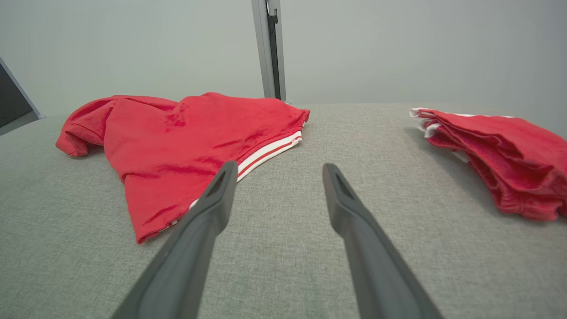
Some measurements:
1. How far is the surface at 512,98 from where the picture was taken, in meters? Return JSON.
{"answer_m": 0.593}
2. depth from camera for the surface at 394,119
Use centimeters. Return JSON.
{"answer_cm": 31.6}
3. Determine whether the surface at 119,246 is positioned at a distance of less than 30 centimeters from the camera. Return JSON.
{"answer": true}
